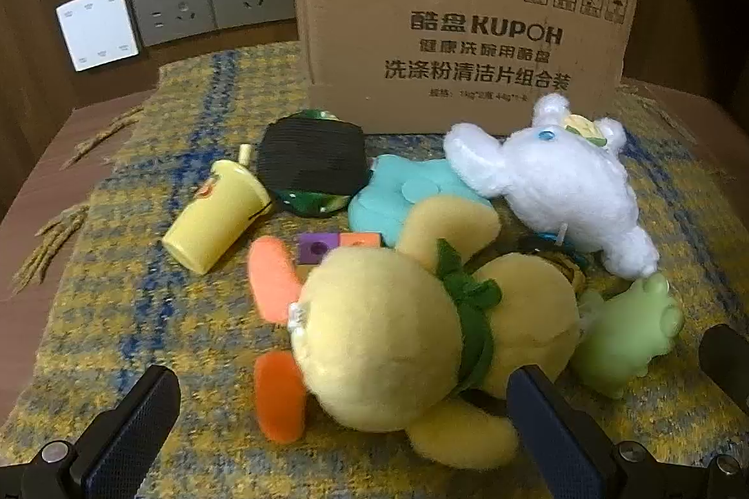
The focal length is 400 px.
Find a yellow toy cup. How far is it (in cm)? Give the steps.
Position in the image: (231, 200)
Opposite edges: (172, 256), (252, 174)
Span in pixels = sqrt((252 - 172)^2 + (256 - 174)^2) = 115 px
Actual span ≈ 6.0 cm
Depth = focal length * actual span / span in pixels = 400 * 6.0 / 115 = 20.9 cm
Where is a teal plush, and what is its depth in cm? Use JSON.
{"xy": [399, 183], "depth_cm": 21.1}
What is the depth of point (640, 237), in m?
0.17
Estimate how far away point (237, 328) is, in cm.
18.4
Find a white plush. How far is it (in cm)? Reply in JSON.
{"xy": [553, 177], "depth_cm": 16.7}
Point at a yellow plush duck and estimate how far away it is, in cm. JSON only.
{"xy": [392, 331], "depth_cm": 11.7}
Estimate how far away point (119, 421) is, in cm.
7.4
